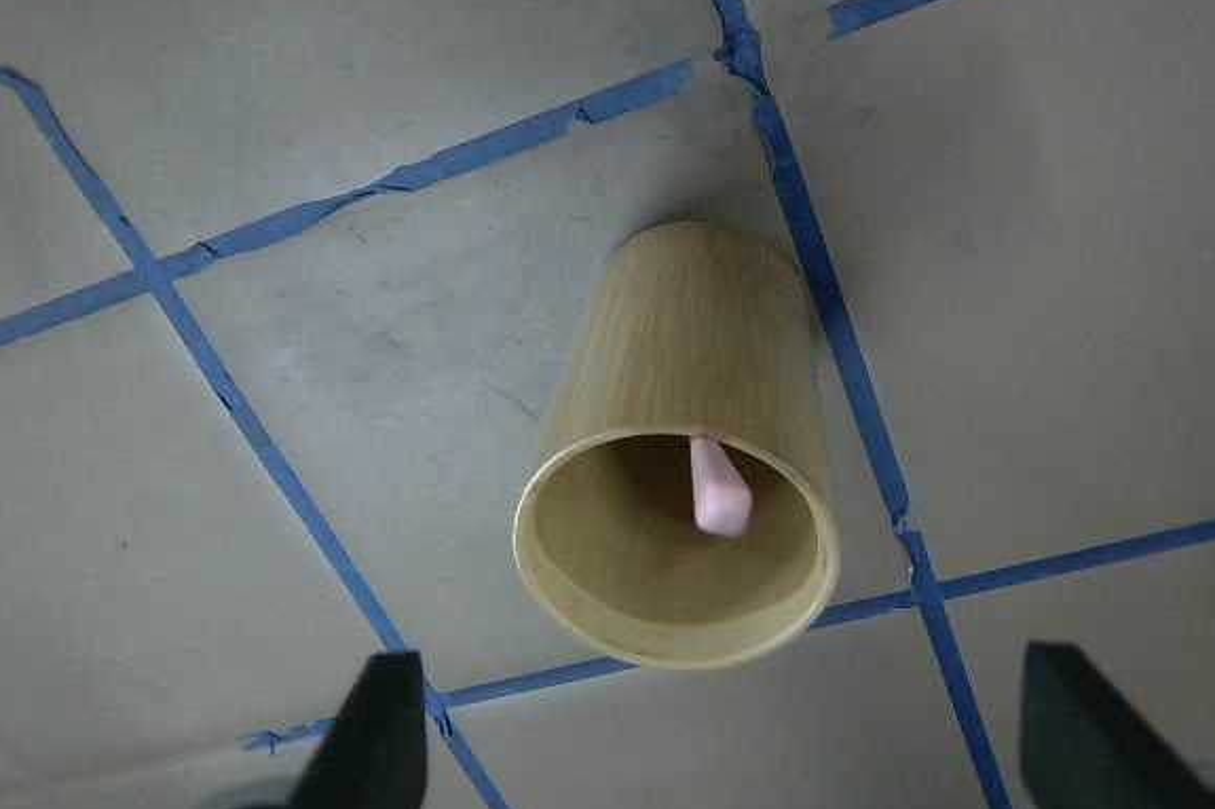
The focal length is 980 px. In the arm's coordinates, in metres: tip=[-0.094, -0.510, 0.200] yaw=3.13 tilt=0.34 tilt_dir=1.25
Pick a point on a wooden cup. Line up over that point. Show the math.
Wooden cup: at (681, 366)
Spot straight below the gripper: (732, 396)
Error right in the image ≈ -0.014 m
Error up in the image ≈ 0.003 m
Image right, in the arm's axes = (cos(yaw), sin(yaw)) = (cos(3.13), sin(3.13)) = (-1.000, 0.012)
Image up, in the arm's axes = (-sin(yaw), cos(yaw)) = (-0.012, -1.000)
Move = error right × image right + error up × image up = -0.014 × (-1.000, 0.012) + 0.003 × (-0.012, -1.000) = (0.014, -0.003) m
Goal = tip + move = (-0.094, -0.510) + (0.014, -0.003) = (-0.080, -0.513) m
Length of the move = √(0.014² + (-0.003)²) = 0.014 m
Lined up to begin with (within 0.02 m)? 0.014 < 0.02, so yes
